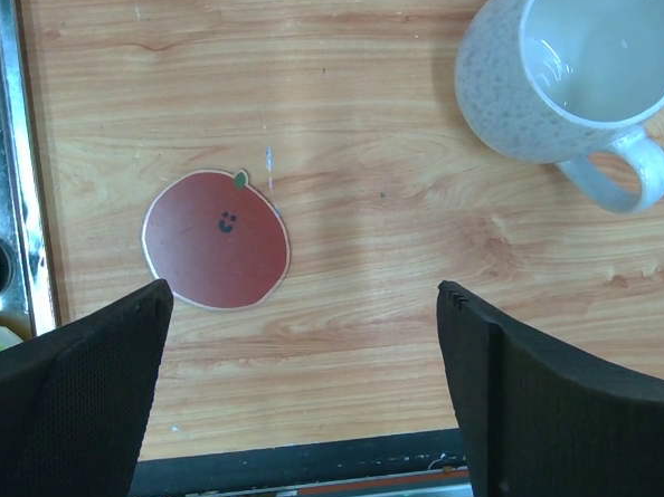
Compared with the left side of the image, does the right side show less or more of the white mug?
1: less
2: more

2

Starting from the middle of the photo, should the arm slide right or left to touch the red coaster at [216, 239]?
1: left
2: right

1

